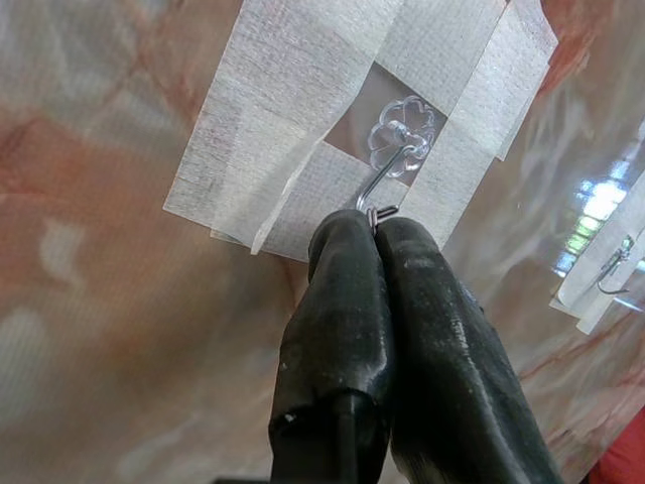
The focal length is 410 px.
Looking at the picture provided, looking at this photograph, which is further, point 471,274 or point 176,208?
point 471,274

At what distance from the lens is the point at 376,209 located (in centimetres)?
12.6

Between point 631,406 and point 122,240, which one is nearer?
point 122,240

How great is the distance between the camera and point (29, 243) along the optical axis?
0.274 feet

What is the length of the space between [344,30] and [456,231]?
0.282 ft

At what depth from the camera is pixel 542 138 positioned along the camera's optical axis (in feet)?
0.502

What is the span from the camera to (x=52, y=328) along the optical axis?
94mm

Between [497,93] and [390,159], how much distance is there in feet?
0.144

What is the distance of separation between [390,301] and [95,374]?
0.083 m

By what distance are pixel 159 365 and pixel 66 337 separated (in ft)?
0.086

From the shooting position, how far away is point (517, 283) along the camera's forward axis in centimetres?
19.7

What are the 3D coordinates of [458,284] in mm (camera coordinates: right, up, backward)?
(23, -8, -68)

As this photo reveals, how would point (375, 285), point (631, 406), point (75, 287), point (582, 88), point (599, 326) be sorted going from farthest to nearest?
point (631, 406), point (599, 326), point (582, 88), point (75, 287), point (375, 285)

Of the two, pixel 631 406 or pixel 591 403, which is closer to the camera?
pixel 591 403

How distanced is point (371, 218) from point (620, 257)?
0.210m

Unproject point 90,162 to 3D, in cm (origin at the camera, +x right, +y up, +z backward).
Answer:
(-4.7, 1.5, -8.2)

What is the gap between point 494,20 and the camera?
0.376 ft

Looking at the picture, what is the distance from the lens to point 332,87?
0.330 feet

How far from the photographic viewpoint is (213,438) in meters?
0.139

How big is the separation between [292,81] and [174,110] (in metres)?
0.028

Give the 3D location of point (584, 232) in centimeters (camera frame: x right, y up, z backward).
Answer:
(13.7, 0.2, -20.8)

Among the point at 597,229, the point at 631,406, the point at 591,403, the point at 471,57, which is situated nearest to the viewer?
the point at 471,57

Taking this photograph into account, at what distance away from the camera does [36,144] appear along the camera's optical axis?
0.076 meters
